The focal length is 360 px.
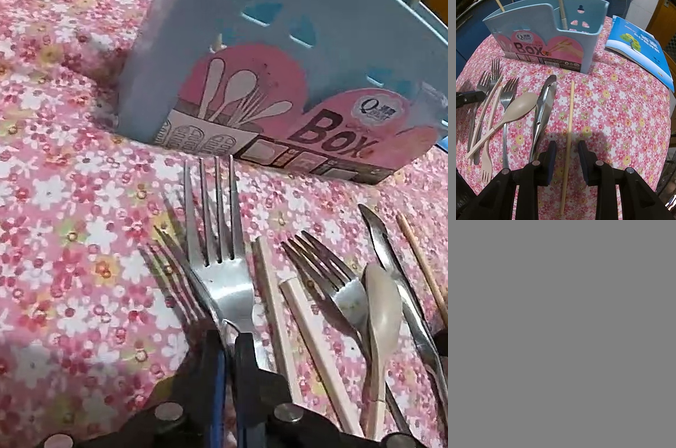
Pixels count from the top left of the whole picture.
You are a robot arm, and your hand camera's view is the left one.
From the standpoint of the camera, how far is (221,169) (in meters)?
0.166

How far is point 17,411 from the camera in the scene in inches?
3.26

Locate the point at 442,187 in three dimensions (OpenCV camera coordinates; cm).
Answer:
(21.9, -4.1, 31.2)

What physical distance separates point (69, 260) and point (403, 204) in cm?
22.0

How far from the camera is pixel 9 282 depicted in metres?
0.100

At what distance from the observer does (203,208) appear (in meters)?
0.149

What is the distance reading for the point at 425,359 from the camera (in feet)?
0.576

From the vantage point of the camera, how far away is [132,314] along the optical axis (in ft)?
0.378

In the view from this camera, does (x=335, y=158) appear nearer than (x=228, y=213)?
No

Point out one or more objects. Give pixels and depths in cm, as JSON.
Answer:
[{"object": "steel fork", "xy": [224, 283], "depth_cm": 13.7}, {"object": "light-blue utensil box", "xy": [298, 52], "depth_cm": 12.0}]

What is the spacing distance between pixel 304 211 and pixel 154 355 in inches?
4.18

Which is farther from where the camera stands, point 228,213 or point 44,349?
point 228,213

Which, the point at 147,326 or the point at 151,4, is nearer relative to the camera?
the point at 147,326

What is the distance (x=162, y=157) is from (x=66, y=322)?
81mm

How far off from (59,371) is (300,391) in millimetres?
91

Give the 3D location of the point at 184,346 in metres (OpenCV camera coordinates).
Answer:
(-0.014, 0.042, 0.119)

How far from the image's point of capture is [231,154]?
17.3cm

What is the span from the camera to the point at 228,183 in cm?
16.2
